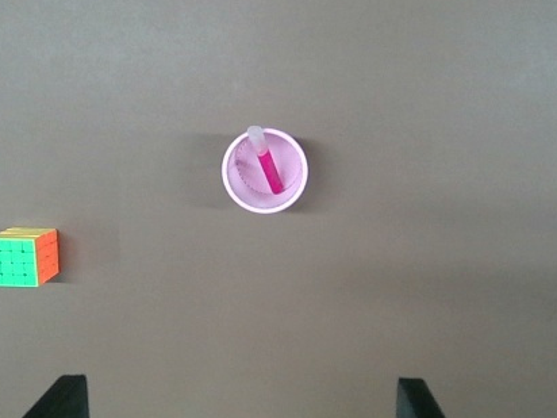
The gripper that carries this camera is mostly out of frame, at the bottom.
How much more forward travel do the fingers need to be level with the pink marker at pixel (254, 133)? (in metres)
0.38m
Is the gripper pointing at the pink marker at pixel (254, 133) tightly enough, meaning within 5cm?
no
